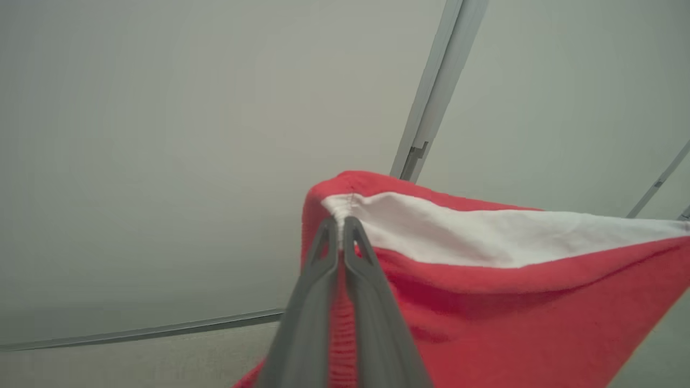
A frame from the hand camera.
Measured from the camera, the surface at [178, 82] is 11.4 in away.
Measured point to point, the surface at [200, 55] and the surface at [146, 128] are 4.3 in apart.
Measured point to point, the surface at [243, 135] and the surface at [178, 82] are 3.5 in apart.
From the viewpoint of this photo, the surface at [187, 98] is 11.8 in away.
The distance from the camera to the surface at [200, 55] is 11.0 in.
